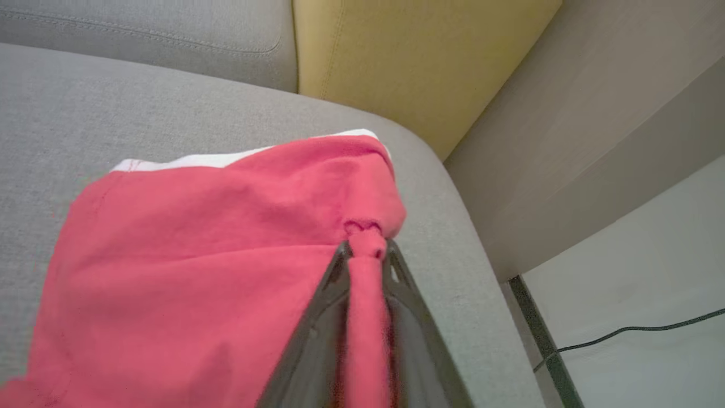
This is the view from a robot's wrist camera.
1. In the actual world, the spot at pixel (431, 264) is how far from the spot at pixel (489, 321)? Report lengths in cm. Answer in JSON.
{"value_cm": 6.9}
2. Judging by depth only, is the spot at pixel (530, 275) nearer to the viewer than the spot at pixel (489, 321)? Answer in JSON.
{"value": false}
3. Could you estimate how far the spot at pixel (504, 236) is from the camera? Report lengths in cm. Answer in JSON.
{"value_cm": 49.4}
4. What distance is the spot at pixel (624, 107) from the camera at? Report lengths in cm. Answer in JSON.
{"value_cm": 33.0}
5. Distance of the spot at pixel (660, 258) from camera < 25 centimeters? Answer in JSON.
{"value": false}
